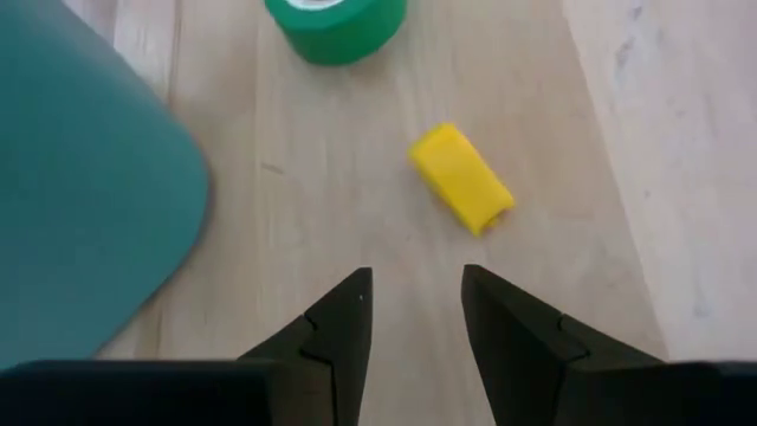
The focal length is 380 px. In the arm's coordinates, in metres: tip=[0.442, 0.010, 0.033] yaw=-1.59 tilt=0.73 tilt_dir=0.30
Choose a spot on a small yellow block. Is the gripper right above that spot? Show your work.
Small yellow block: pixel (460, 178)
Spot straight below the gripper: (433, 294)
Error right in the image: about 0.013 m
Error up in the image: about 0.035 m
Image right, in the arm's axes = (cos(yaw), sin(yaw)) = (cos(-1.59), sin(-1.59)) = (-0.019, -1.000)
Image up, in the arm's axes = (-sin(yaw), cos(yaw)) = (1.000, -0.019)
Move = error right * image right + error up * image up = 0.013 * (-0.019, -1.000) + 0.035 * (1.000, -0.019) = (0.035, -0.014) m
Target = tip + move = (0.442, 0.010) + (0.035, -0.014) = (0.477, -0.004) m
Length of the move = sqrt(0.035^2 + (-0.014)^2) = 0.038 m
Lined up (within 0.02 m)? 0.038 >= 0.02, so no
